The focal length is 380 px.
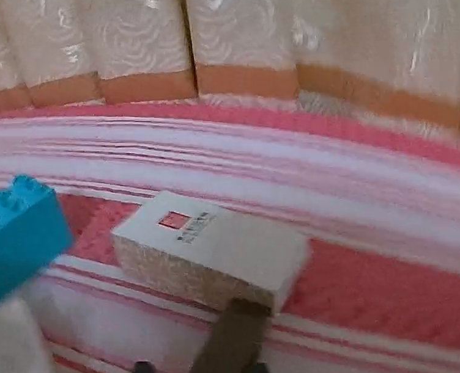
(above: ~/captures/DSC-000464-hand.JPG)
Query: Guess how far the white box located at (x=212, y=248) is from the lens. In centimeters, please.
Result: approximately 15.3 cm
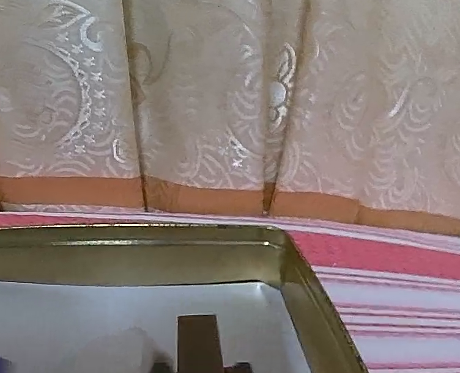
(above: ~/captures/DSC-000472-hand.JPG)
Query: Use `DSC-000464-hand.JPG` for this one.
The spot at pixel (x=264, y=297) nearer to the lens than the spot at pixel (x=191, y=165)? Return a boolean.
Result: true
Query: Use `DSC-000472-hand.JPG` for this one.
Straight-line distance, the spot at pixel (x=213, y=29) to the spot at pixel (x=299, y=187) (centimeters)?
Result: approximately 15.9 cm
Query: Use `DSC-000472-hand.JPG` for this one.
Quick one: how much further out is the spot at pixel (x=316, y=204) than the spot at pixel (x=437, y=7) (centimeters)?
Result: approximately 8.7 cm
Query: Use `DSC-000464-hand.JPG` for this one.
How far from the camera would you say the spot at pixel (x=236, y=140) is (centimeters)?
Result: approximately 28.9 cm
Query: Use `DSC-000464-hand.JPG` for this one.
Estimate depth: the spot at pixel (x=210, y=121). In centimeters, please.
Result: approximately 31.8 cm
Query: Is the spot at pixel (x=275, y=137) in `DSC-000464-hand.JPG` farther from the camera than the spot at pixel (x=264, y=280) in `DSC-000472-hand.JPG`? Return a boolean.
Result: true
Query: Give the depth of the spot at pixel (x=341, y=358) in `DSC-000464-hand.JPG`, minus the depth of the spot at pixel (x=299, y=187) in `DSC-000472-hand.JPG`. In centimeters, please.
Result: -20.6 cm
